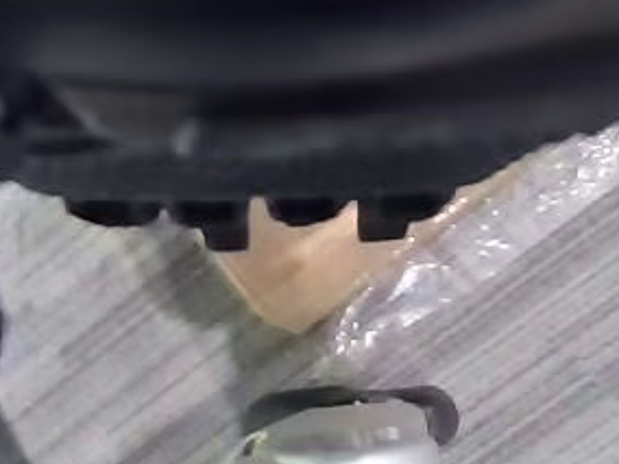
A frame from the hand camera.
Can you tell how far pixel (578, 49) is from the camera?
5.4 centimeters.
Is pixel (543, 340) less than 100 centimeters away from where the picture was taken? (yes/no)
Yes.
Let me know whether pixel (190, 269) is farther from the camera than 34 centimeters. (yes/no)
Yes.
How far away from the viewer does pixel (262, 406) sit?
61.7 centimeters.
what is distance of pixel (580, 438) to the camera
58.6 centimeters.
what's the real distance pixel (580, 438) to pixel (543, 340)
8.7 centimeters.
